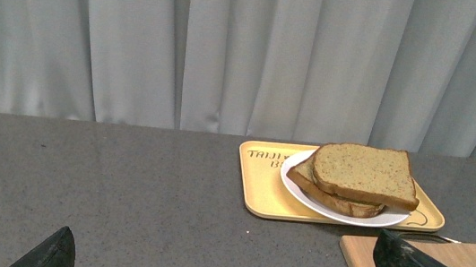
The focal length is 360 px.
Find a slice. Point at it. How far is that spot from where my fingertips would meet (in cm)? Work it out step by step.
Where the fingertips would meet: at (225, 239), depth: about 10.2 cm
Slice: at (353, 171), depth: about 53.5 cm
Ahead = object depth - fingertip depth = 53.5 - 10.2 = 43.3 cm
Right of the fingertips: about 23.7 cm
Down from the fingertips: about -2.3 cm
Straight-line distance = sqrt(ahead^2 + right^2 + down^2) = sqrt(43.3^2 + 23.7^2 + (-2.3)^2) = 49.4 cm
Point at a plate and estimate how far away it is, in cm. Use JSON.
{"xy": [391, 216], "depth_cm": 51.6}
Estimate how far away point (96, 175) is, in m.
0.61
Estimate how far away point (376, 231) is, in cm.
52.9
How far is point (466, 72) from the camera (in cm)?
67.1
